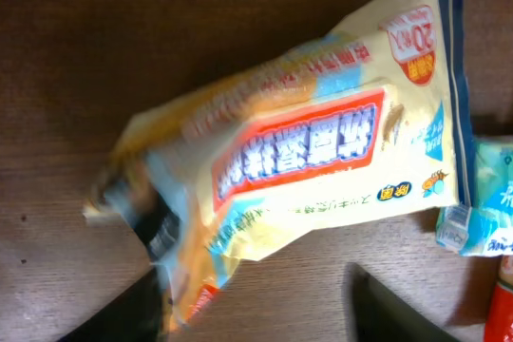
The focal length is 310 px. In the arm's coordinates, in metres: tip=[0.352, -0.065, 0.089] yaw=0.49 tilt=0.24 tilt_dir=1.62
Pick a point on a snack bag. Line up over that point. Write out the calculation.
Snack bag: pixel (302, 147)
Going straight down, the gripper lands at: (244, 213)
Offset right in the picture ≈ 0.026 m
Offset up in the picture ≈ 0.034 m
Picture right, in the arm's axes = (cos(yaw), sin(yaw)) = (cos(0.49), sin(0.49)) = (0.882, 0.471)
Picture up, in the arm's axes = (-sin(yaw), cos(yaw)) = (-0.471, 0.882)
Move = offset right × picture right + offset up × picture up = 0.026 × (0.882, 0.471) + 0.034 × (-0.471, 0.882) = (0.007, 0.042) m
Target = tip + move = (0.352, -0.065) + (0.007, 0.042) = (0.359, -0.023) m
Length of the move = √(0.007² + 0.042²) = 0.043 m
Lined up before the move (within 0.02 m)? 0.043 ≥ 0.02, so no
